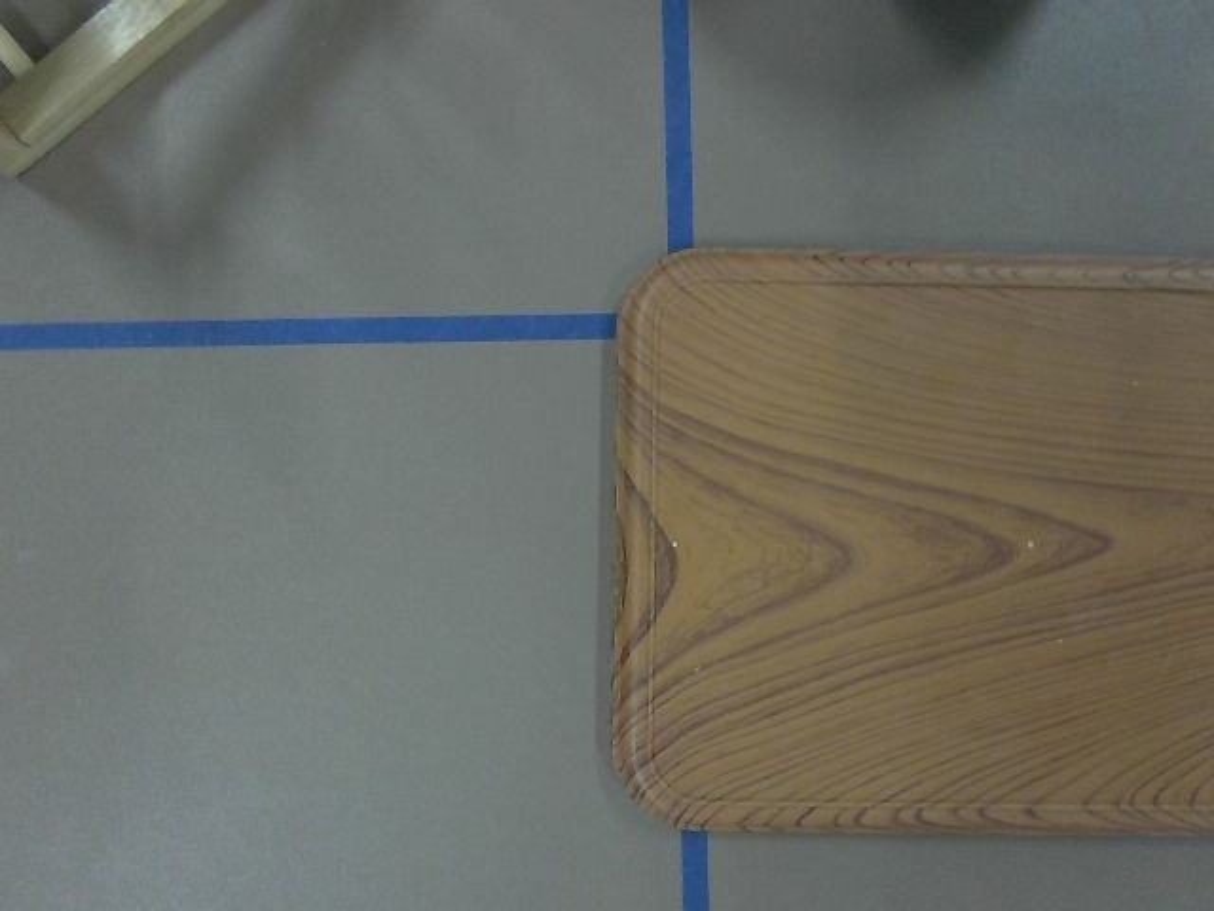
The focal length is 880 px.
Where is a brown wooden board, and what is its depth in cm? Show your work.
Pixel: (913, 549)
Opposite edges: (912, 830), (917, 259)
Apparent span = √((917 − 912)² + (830 − 259)²) = 571 px
True span ≈ 21.1 cm
Depth = focal length × true span ÷ apparent span = 880 × 21.1 ÷ 571 = 32.5 cm
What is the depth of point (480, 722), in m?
0.330
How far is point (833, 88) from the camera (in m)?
0.338
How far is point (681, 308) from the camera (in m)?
0.328
